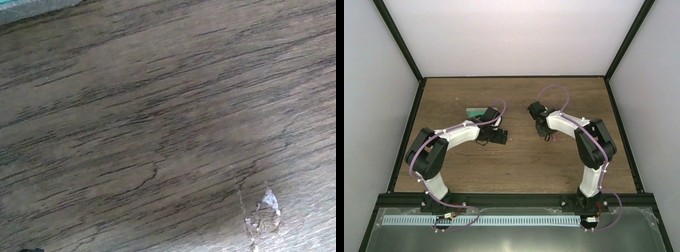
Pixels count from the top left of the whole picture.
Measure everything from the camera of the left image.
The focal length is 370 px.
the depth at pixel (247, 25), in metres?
approx. 0.117 m

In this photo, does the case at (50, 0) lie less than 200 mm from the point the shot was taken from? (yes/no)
yes

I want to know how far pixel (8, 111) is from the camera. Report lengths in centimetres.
approx. 11.4 cm

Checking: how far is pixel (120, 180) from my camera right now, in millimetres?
approx. 118 mm

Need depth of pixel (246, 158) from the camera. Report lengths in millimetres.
approx. 120 mm

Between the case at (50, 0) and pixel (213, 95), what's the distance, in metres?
approx. 0.054 m

